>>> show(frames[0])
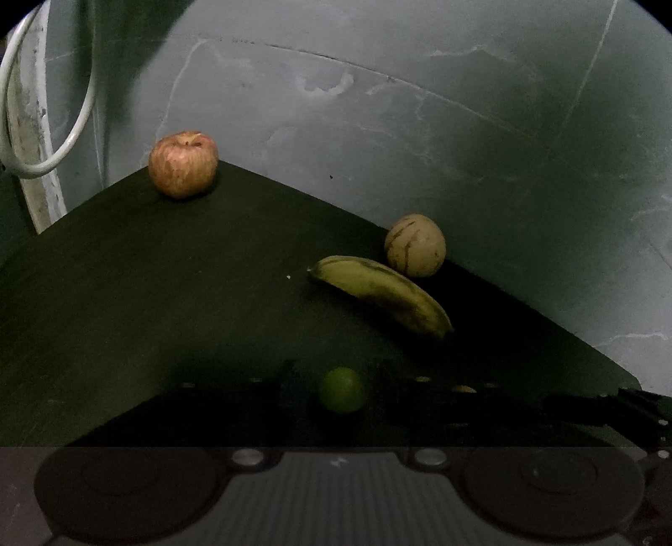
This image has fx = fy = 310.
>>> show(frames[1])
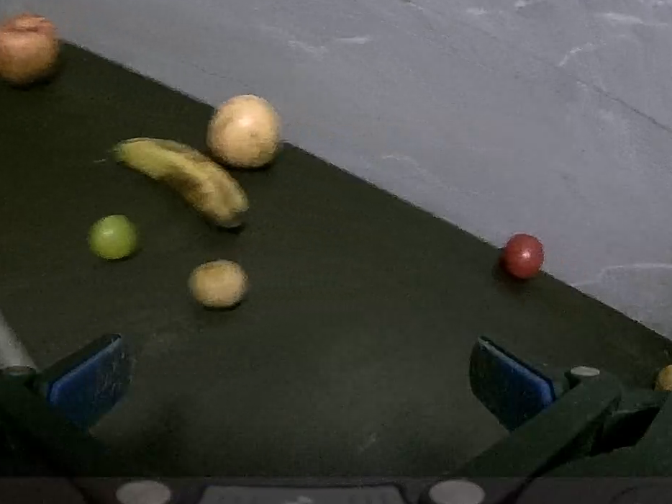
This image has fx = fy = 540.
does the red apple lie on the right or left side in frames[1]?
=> Left.
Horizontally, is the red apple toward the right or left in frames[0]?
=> Left.
